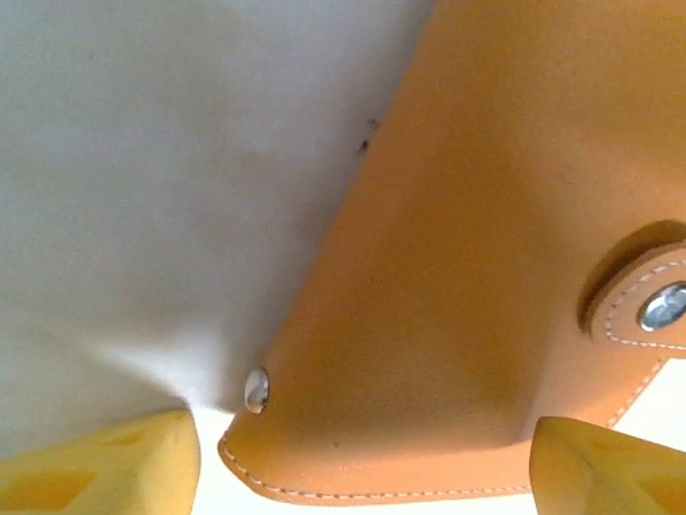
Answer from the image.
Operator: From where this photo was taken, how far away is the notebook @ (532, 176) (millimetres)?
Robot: 70 millimetres
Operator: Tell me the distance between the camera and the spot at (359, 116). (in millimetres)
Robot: 75 millimetres
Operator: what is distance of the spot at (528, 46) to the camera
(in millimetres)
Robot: 61 millimetres
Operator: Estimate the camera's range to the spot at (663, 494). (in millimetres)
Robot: 72 millimetres
